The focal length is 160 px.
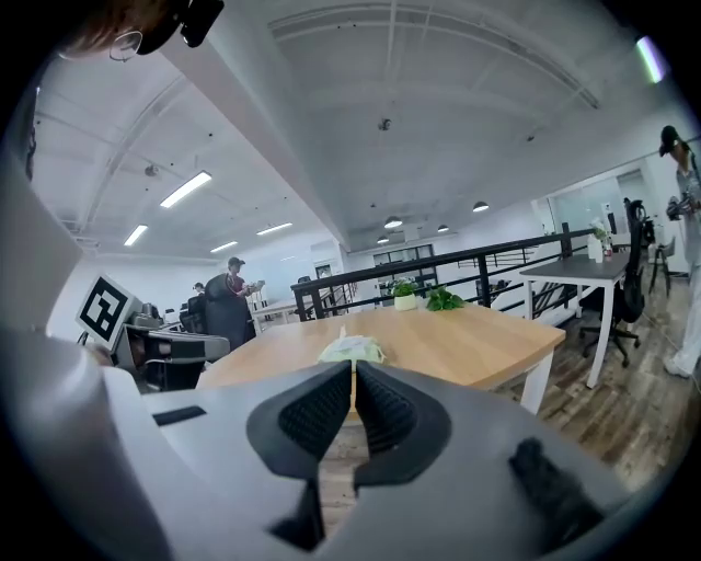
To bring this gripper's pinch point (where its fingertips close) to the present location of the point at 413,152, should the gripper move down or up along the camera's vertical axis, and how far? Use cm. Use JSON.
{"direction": "up", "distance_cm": 296.4}

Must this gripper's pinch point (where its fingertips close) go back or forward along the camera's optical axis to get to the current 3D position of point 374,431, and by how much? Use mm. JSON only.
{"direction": "back", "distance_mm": 31}

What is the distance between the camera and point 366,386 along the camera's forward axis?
90mm

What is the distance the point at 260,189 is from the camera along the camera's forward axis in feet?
12.385

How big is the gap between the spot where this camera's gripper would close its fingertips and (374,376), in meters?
0.028

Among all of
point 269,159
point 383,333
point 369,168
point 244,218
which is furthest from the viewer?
point 244,218

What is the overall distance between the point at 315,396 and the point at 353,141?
12.214ft

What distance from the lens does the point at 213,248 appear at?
5167mm

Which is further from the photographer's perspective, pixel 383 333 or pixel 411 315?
pixel 411 315

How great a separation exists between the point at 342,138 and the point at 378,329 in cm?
335.6

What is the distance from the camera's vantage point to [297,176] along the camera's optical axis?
1.631m

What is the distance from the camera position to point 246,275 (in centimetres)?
545.7

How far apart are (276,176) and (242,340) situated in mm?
4145

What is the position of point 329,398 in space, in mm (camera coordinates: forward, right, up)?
(77, -13, -63)

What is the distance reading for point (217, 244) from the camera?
521.5cm

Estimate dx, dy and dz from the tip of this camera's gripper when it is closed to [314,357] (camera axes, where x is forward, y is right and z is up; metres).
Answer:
(0.428, -0.126, -0.213)

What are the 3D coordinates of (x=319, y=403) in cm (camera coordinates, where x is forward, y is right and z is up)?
(7.0, -1.7, -6.1)

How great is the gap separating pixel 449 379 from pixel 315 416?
34.3cm

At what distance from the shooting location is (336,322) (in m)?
0.923

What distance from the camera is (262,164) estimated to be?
294.0 centimetres

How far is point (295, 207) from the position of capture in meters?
5.208

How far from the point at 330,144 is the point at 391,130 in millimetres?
1182

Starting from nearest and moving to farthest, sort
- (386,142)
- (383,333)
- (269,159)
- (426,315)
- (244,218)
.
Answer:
(383,333), (426,315), (269,159), (386,142), (244,218)

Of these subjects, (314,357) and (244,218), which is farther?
(244,218)

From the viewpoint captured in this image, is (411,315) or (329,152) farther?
(329,152)

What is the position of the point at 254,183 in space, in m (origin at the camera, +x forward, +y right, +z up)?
(3.470, -2.494, 2.466)

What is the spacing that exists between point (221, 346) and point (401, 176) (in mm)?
5047
